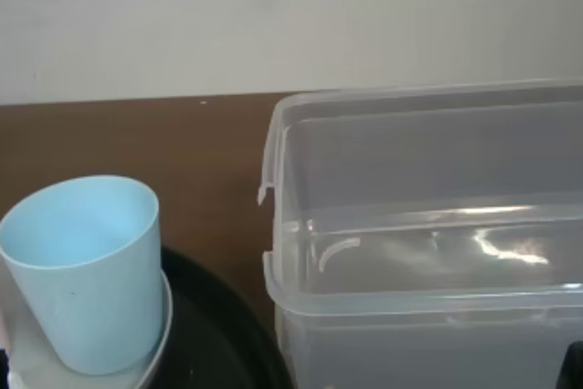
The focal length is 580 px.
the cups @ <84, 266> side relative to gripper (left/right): Left
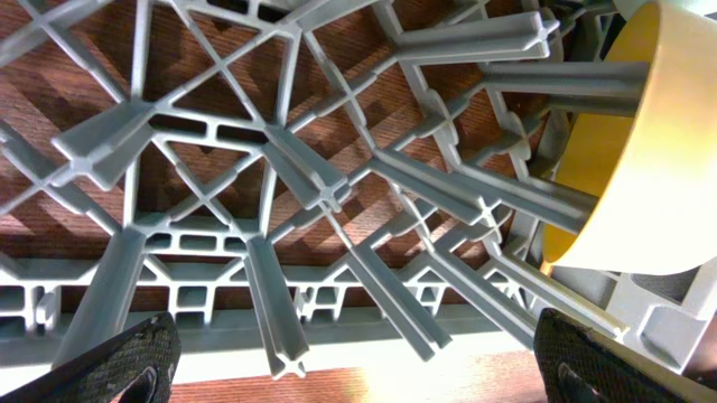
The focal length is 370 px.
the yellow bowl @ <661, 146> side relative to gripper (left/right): Right
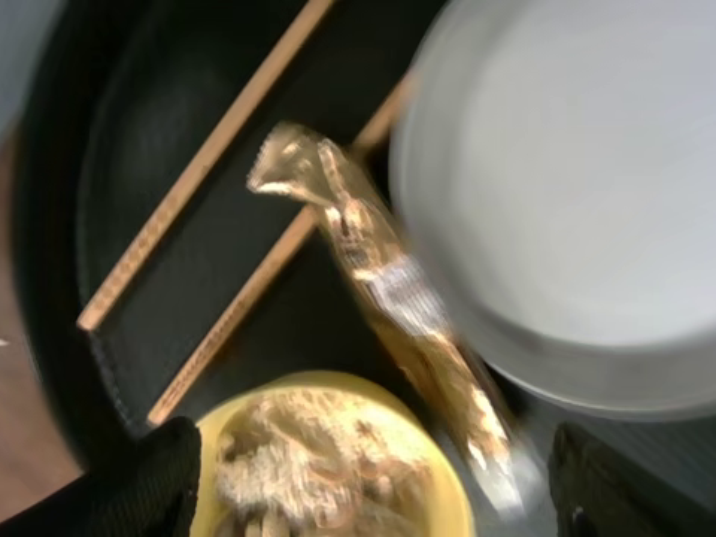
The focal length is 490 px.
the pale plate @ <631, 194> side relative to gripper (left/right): Right
